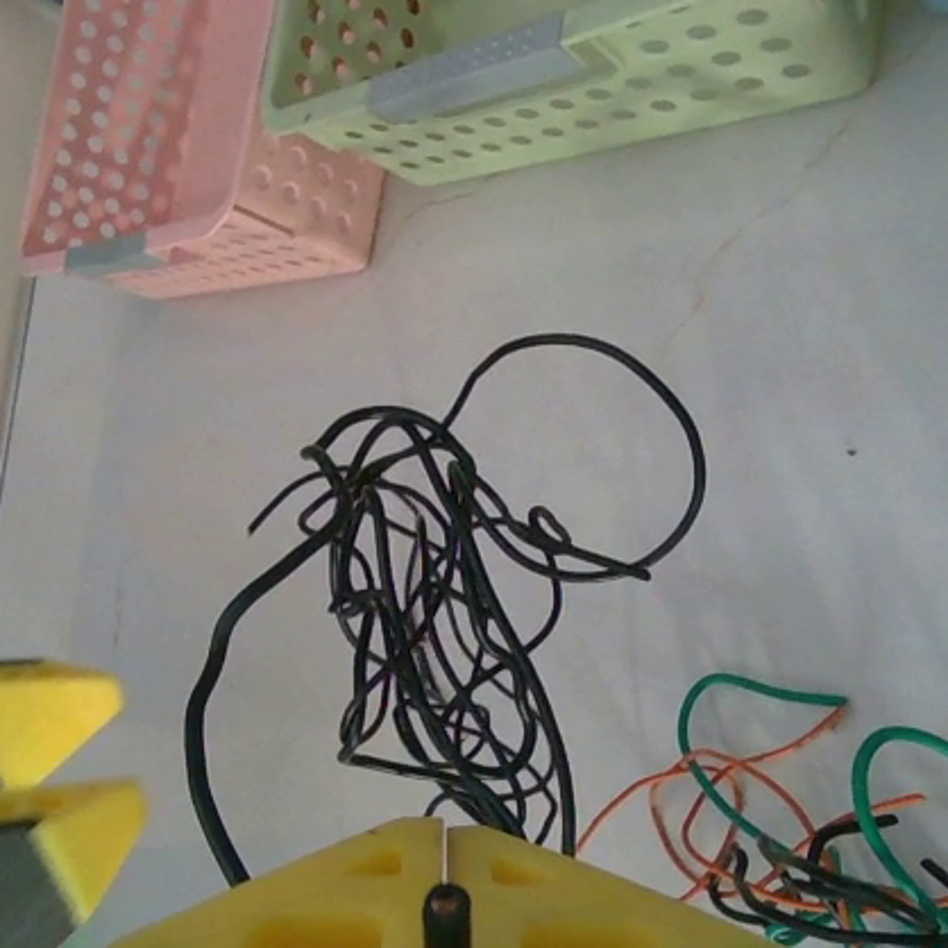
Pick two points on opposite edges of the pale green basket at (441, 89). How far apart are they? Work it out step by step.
Physical size ≈ 20.8 cm
Edge pixels: (266, 92), (858, 92)
Size in pixels = 858 - 266 = 592 px
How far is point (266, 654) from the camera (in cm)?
42.6
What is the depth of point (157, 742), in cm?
47.9
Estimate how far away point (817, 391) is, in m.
0.265
